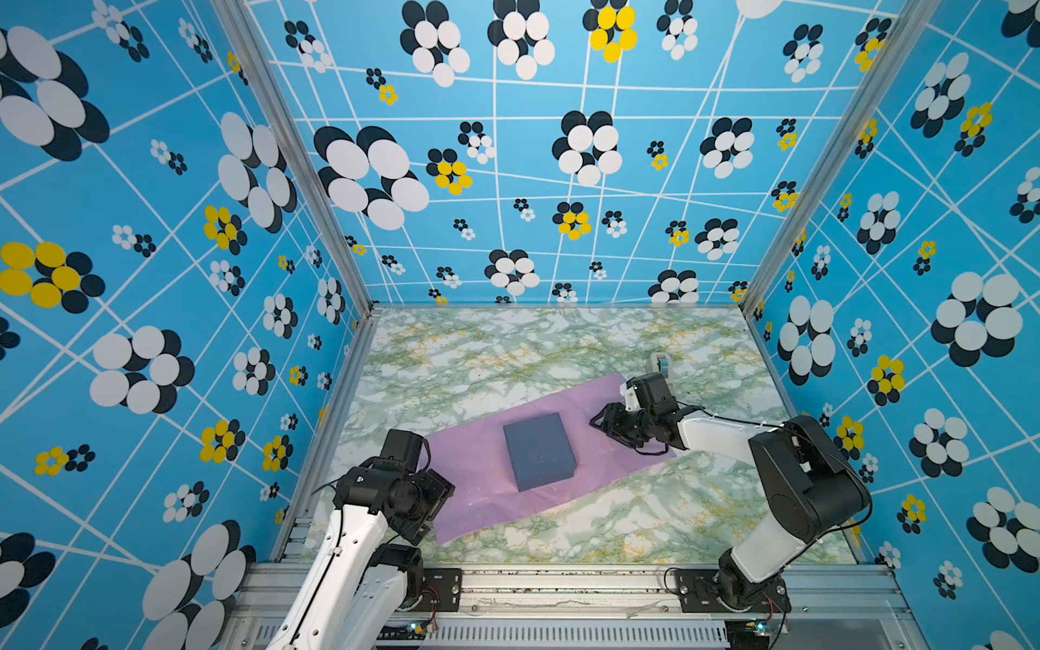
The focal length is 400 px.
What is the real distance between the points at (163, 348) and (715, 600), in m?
1.01
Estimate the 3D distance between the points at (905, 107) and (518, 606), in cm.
117.0
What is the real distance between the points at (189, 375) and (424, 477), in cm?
41.2
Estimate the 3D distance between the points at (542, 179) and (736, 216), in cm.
51.7
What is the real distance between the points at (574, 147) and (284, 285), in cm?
71.8
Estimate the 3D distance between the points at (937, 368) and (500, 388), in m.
0.86
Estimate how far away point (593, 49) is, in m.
0.77
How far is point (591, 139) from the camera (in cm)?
89.4
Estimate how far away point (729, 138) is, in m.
0.89
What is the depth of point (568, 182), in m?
0.97
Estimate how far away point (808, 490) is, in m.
0.47
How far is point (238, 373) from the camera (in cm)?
74.5
